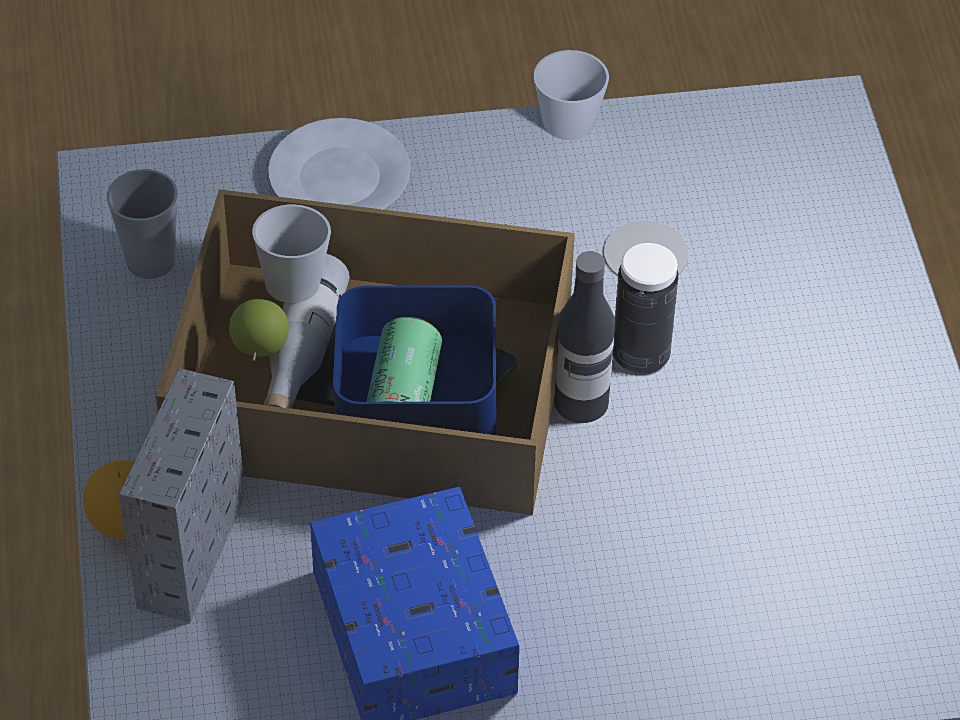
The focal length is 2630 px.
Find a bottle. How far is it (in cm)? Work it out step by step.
Location: (585, 345)
Edge pixels: (558, 335), (613, 338)
Span in the image = √((613 - 558)² + (338 - 335)²) = 55 px
True span ≈ 5.8 cm
Distance = focal length · true span / span in the image = 2630 · 5.8 / 55 = 277.3 cm
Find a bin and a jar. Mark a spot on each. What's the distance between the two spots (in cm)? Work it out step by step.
Bin: pixel (457, 360), depth ≈ 289.0 cm
Jar: pixel (645, 307), depth ≈ 283.4 cm
Gap in the image plane ≈ 21.1 cm
Depth gap = 289.0 - 283.4 = 5.6 cm
Straight-line distance = √(gap in the image plane² + depth gap²) = √(21.1² + 5.6²) = 21.8 cm
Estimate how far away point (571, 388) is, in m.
2.84
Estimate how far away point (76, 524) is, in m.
3.88
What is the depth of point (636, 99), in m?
3.20
